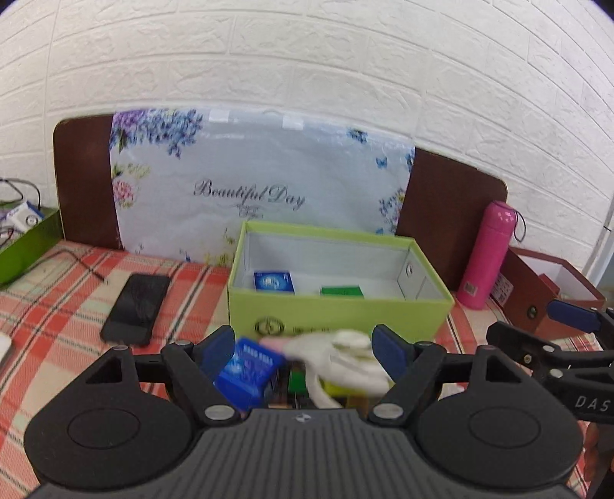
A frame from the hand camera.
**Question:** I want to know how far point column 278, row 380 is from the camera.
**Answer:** 0.270 metres

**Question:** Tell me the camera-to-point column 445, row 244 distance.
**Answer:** 0.465 metres

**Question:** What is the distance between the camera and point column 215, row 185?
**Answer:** 0.409 metres

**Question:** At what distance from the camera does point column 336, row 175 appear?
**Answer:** 0.404 metres

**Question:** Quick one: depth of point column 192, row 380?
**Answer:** 0.073 metres

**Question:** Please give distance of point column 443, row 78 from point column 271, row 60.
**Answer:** 0.266 metres

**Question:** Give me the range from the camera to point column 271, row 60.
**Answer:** 0.335 metres

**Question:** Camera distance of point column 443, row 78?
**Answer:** 0.340 metres

